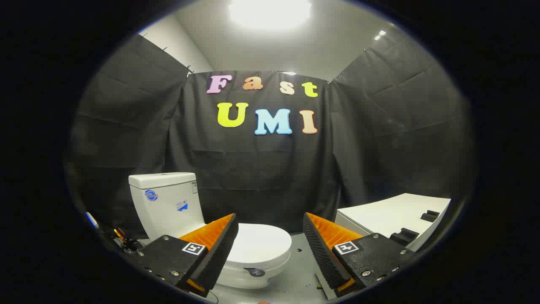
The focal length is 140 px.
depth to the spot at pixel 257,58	227.2 centimeters.
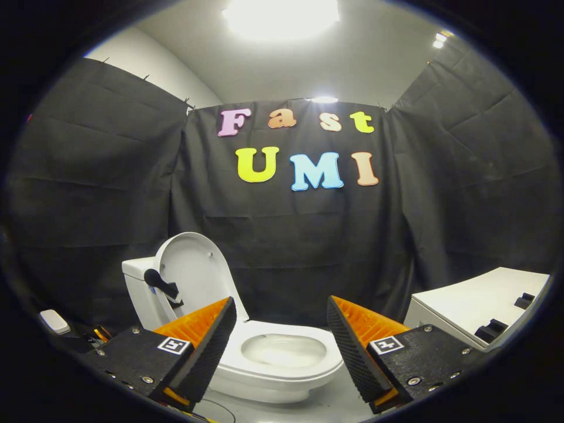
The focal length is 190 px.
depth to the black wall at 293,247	124.5 centimeters.
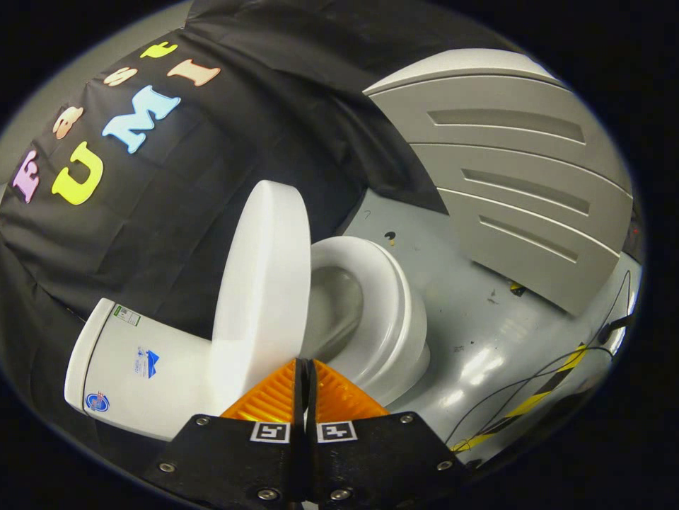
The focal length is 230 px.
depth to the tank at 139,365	26.2 centimeters.
